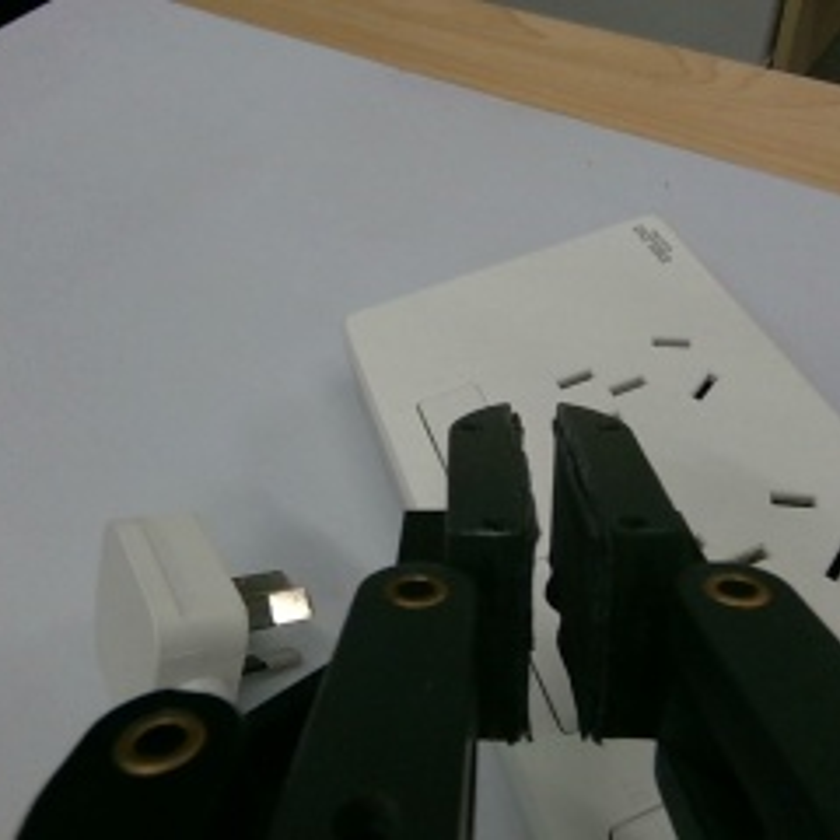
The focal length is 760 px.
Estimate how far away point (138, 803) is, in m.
0.048
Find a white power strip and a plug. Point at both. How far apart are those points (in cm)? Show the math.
White power strip: at (600, 323), depth ≈ 17.1 cm
Plug: at (183, 610), depth ≈ 12.6 cm
Difference across the image ≈ 9.4 cm
Depth difference = 17.1 - 12.6 = 4.5 cm
Straight-line distance = √(difference across the image² + depth difference²) = √(9.4² + 4.5²) = 10.4 cm
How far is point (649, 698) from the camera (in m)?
0.073
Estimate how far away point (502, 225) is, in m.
0.234
